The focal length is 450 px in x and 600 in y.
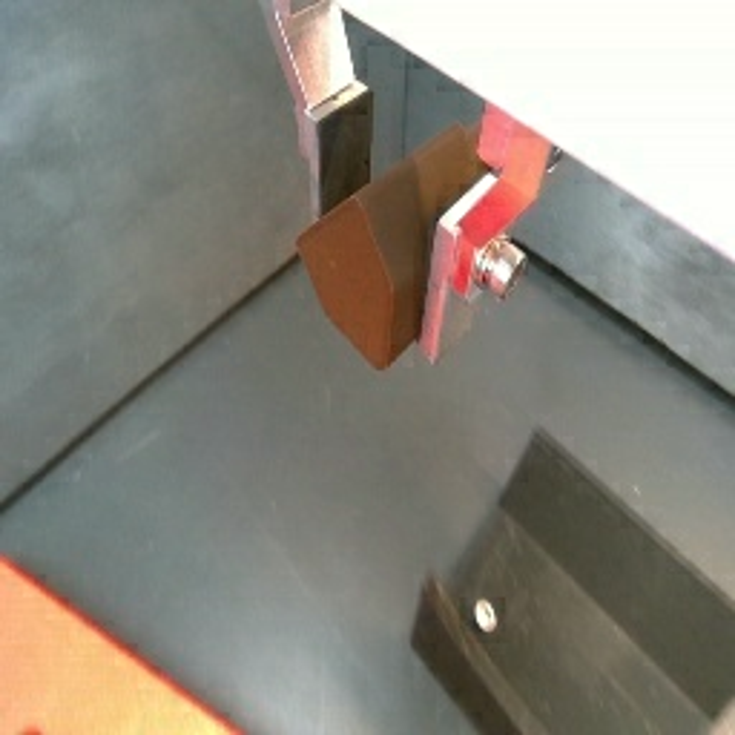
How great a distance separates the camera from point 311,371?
311 mm

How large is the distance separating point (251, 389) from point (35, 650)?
15.5 centimetres

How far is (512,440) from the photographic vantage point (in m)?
0.28

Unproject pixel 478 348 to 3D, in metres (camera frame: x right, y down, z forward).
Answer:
(0.084, -0.011, 0.317)

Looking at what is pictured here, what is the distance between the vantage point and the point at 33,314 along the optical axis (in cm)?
26.9

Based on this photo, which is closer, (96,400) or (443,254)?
(443,254)

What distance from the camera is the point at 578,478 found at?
23.3 cm

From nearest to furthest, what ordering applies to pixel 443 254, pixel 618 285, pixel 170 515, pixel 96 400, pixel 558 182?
pixel 443 254, pixel 170 515, pixel 96 400, pixel 618 285, pixel 558 182

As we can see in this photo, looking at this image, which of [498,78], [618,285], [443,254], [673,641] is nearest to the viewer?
[498,78]

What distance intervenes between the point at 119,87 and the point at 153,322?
115 mm

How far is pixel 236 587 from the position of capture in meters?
0.25

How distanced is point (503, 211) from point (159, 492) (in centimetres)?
24.2

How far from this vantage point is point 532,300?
0.34 m

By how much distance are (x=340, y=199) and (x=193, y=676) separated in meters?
0.19

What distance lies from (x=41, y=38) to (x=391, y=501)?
0.29 meters

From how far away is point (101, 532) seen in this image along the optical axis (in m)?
0.26

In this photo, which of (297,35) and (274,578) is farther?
(274,578)

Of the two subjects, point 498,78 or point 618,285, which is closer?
point 498,78

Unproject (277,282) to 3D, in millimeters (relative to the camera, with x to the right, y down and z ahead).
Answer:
(-64, -51, 350)

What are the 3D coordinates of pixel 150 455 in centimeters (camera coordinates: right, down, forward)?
(-13.2, 4.0, 28.4)

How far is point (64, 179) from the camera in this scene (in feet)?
0.90

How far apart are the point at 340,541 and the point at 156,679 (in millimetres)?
106

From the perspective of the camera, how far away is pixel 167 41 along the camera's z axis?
30.1 centimetres
